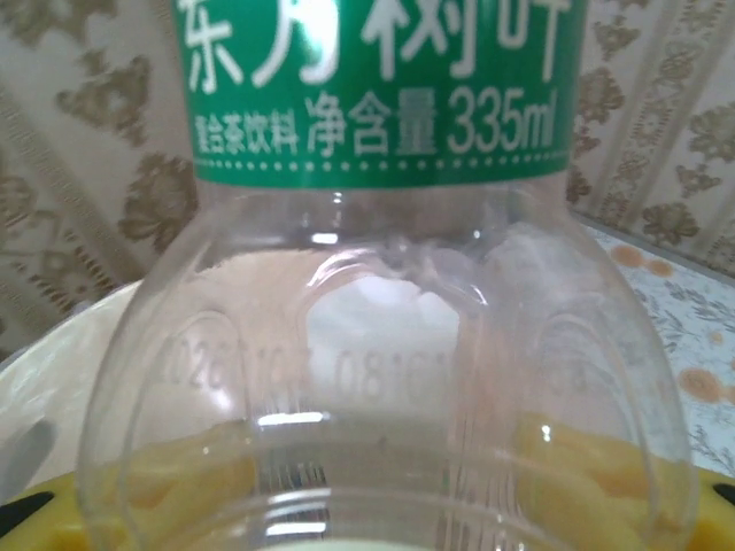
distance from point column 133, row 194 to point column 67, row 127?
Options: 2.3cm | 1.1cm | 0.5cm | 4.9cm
4.9cm
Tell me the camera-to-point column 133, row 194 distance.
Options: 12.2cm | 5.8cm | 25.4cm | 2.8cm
25.4cm
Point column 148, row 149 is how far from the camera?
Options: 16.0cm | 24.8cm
24.8cm
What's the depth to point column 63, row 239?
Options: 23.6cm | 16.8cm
23.6cm
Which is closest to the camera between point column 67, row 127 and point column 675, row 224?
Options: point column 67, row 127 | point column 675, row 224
point column 67, row 127
